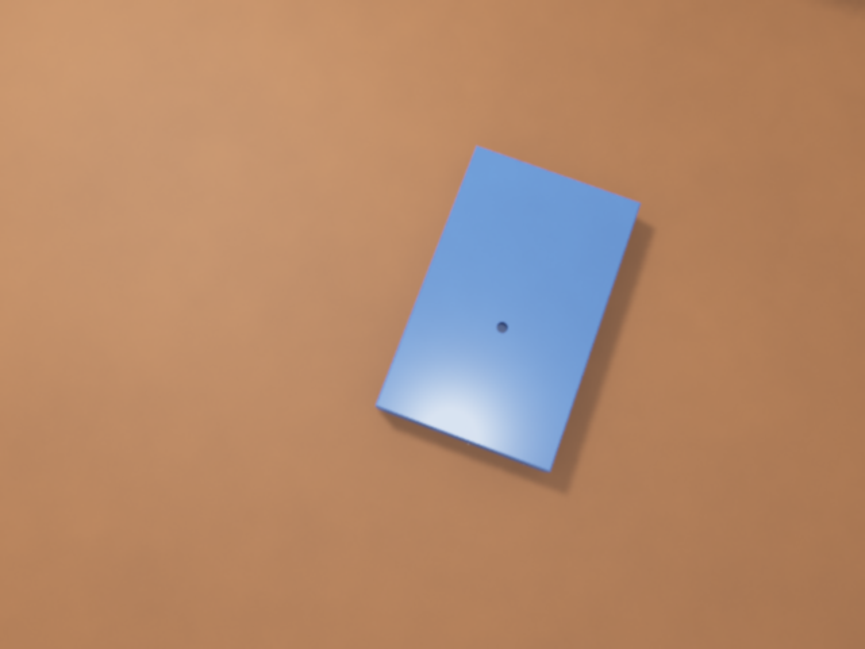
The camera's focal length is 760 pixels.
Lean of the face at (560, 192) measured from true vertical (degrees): 90
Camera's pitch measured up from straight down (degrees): 12
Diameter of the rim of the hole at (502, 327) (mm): 4
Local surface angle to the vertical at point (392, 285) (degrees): 90
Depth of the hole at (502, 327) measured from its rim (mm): 5
